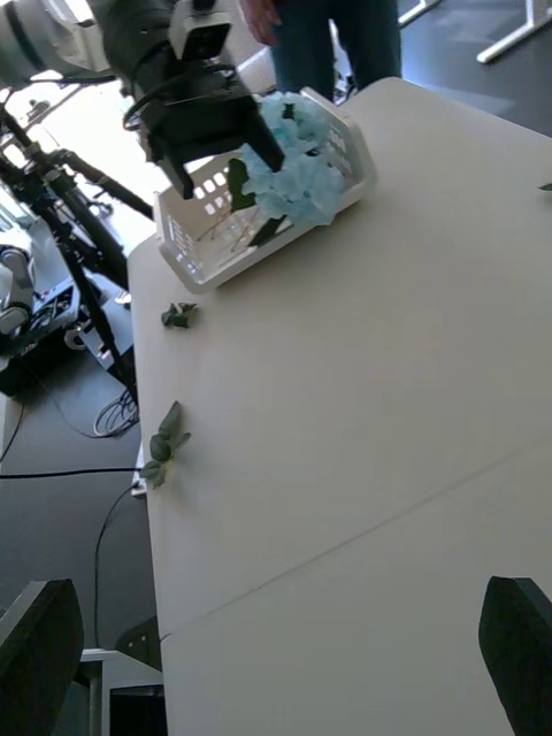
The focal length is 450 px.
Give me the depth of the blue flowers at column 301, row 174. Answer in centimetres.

~67.2 centimetres

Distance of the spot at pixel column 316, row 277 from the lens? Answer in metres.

~0.692 metres

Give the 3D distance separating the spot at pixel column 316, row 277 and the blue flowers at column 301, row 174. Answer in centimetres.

~15.4 centimetres

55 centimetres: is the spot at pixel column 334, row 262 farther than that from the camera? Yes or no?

yes

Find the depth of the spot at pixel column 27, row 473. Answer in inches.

~83.5 inches

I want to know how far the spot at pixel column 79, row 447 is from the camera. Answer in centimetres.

~203.5 centimetres

